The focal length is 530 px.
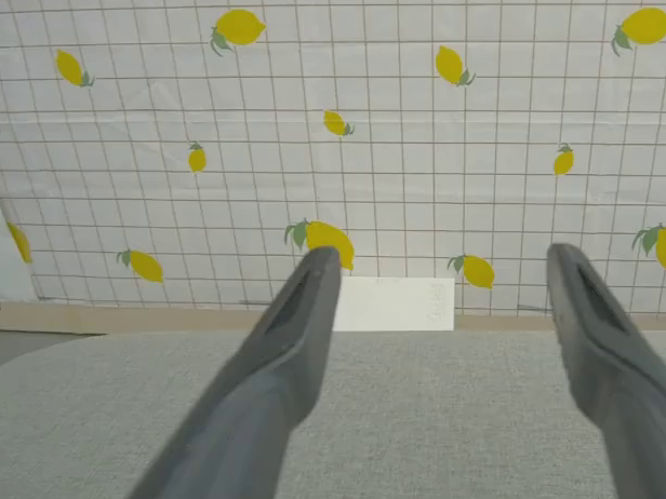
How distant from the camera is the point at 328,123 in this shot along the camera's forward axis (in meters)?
0.854

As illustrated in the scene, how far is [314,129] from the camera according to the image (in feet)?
2.829

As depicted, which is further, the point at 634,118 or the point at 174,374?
the point at 634,118

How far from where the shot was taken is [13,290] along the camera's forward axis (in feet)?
3.722

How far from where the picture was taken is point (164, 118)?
90.8 cm

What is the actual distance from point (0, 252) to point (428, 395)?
1.024 metres

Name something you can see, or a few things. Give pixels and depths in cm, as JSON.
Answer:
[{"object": "lemon-patterned partition", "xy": [382, 136], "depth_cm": 84.5}]

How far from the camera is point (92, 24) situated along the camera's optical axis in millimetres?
863

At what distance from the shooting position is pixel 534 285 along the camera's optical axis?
89.9cm

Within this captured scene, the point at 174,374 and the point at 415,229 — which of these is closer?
the point at 174,374

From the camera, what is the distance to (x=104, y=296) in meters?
1.102

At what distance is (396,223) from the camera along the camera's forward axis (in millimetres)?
905

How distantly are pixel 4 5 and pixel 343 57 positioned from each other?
53.1 cm

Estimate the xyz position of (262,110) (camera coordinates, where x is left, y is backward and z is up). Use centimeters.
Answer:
(11.2, -86.7, 22.3)

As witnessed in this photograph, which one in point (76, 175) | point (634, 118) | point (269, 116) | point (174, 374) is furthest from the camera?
point (76, 175)

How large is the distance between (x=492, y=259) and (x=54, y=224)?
78.8 cm

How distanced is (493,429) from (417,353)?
0.303 feet

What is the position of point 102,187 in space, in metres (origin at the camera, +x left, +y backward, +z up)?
(0.396, -0.991, 0.110)
